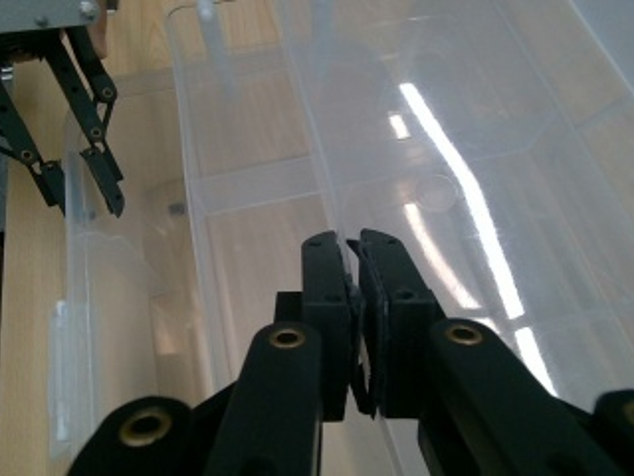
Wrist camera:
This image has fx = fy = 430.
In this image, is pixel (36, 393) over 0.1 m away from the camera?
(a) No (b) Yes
b
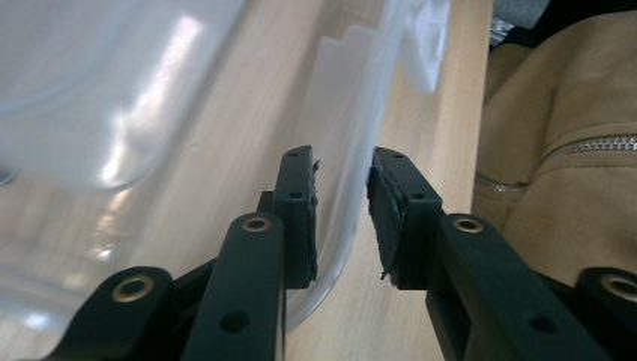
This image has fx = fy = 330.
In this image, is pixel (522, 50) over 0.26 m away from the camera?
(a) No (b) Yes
b
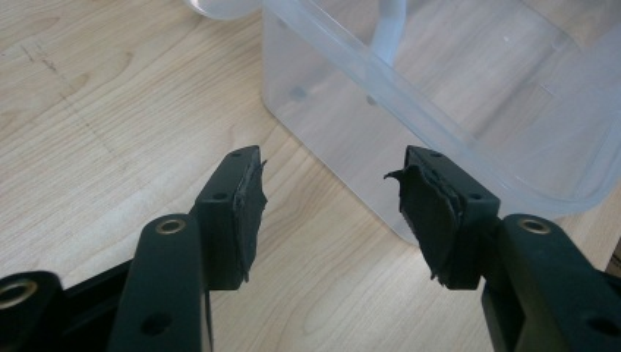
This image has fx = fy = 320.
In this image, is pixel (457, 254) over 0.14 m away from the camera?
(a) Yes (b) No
b
